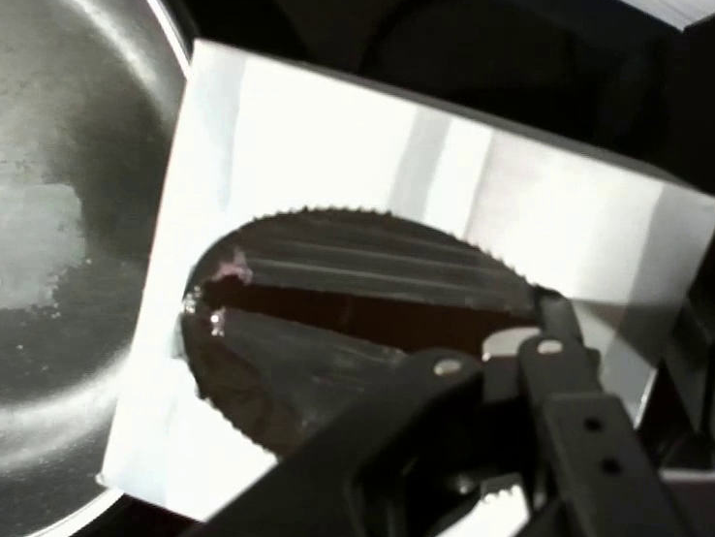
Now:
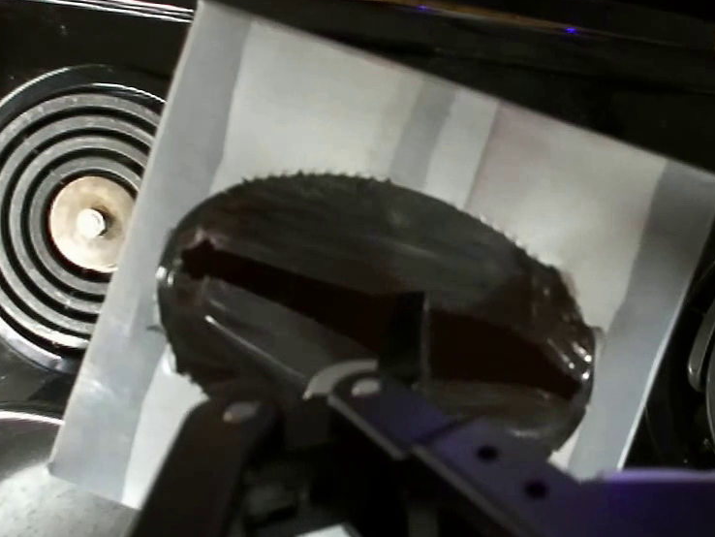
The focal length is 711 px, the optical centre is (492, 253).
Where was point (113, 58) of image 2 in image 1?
out of view
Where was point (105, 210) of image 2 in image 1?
out of view
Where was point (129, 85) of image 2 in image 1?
out of view
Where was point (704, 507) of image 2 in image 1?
on the gripper
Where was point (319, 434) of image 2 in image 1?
on the gripper
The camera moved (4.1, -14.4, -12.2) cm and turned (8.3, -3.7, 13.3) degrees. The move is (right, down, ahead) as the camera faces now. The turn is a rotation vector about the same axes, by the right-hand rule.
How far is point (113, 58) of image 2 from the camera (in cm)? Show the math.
Same point in image 1: out of view, so can't triangulate
Depth ≈ 40.1 cm
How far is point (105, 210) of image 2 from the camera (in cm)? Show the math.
Same point in image 1: out of view, so can't triangulate
Depth ≈ 40.1 cm
